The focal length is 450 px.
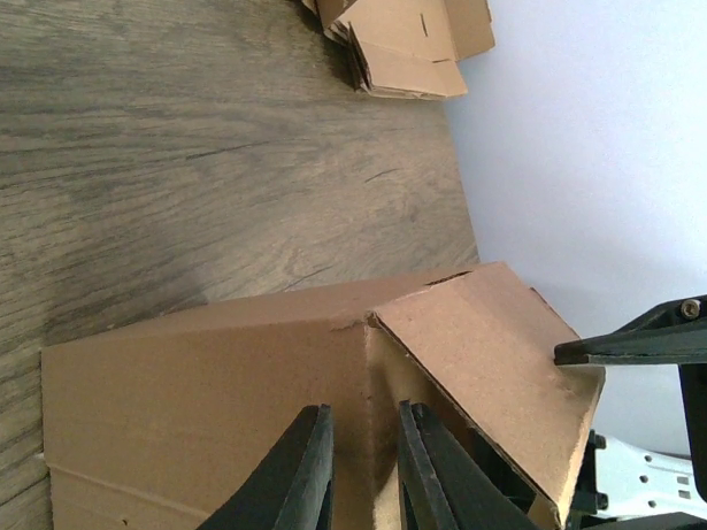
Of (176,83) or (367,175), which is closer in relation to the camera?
(176,83)

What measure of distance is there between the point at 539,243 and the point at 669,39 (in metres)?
0.283

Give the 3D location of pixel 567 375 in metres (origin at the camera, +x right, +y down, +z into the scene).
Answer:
(0.064, 0.033, 0.132)

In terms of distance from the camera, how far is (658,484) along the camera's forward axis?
1.167 ft

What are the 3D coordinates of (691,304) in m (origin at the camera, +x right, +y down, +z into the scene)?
(0.118, 0.014, 0.152)

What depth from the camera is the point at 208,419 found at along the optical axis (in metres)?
0.128

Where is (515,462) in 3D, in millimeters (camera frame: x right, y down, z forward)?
(33, 40, 89)

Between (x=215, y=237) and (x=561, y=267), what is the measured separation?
1.729ft

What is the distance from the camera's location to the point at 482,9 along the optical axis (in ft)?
1.866

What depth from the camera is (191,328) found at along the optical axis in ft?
0.466

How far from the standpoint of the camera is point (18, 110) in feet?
0.679

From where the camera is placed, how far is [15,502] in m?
0.189

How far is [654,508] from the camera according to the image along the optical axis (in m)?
0.347

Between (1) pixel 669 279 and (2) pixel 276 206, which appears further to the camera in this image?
(1) pixel 669 279

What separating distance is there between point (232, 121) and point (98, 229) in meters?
0.122

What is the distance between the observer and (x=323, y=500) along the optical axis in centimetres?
8.2

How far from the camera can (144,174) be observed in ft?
0.829

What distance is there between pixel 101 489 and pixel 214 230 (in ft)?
0.520

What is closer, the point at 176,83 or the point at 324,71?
the point at 176,83

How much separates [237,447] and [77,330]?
0.140 m

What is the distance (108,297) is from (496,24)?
1.897 feet

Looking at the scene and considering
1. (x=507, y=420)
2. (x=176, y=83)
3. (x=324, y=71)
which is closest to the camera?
(x=507, y=420)

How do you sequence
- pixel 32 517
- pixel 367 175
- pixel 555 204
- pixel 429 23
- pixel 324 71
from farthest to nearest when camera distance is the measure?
pixel 555 204 → pixel 429 23 → pixel 367 175 → pixel 324 71 → pixel 32 517
